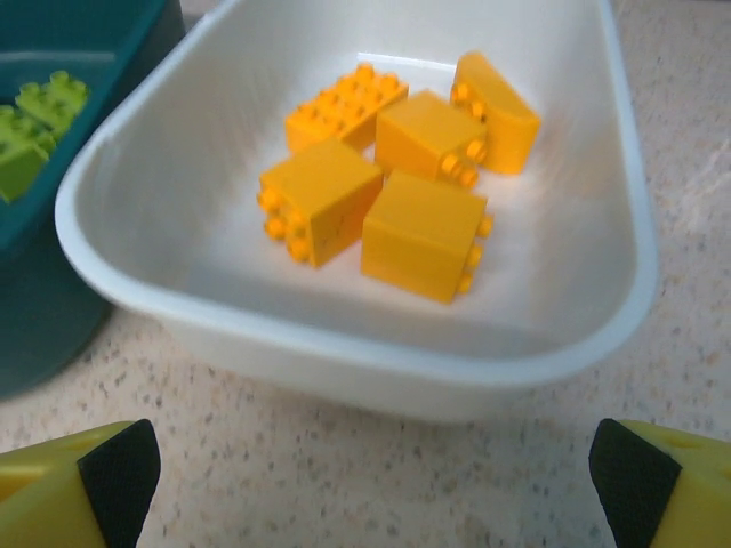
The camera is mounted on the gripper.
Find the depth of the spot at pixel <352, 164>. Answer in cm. About 17.6 centimeters.
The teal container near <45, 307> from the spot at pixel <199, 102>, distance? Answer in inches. About 3.9 inches.
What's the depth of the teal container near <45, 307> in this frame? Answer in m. About 0.130 meters.
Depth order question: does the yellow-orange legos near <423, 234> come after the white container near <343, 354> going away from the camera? Yes.
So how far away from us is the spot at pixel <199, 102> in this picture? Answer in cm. About 18.1 centimeters.
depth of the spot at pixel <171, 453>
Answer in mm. About 143 millimeters.
